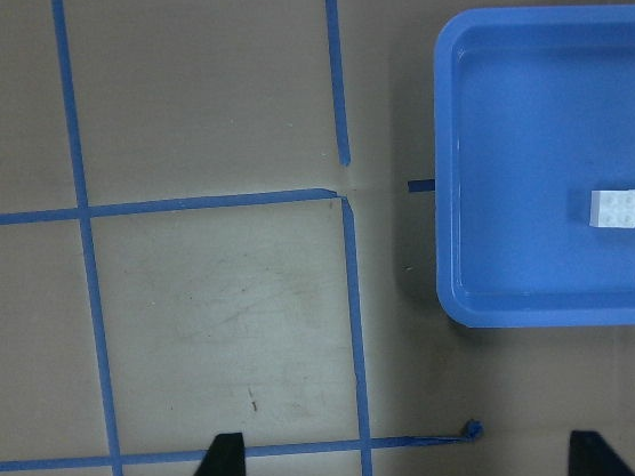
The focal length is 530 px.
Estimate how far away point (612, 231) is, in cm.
47.6
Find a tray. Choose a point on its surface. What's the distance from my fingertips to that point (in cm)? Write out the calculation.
Where the fingertips would meet: at (409, 437), depth ≈ 16.0 cm
Tray: at (562, 103), depth ≈ 46.5 cm
Forward = object depth - fingertip depth = 46.5 - 16.0 = 30.5 cm
Right of the fingertips ≈ 15.8 cm
Down from the fingertips ≈ -18.4 cm
Straight-line distance = sqrt(forward^2 + right^2 + down^2) = sqrt(30.5^2 + 15.8^2 + (-18.4)^2) = 39.0 cm
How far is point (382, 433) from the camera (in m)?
0.501
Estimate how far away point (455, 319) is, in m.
0.457
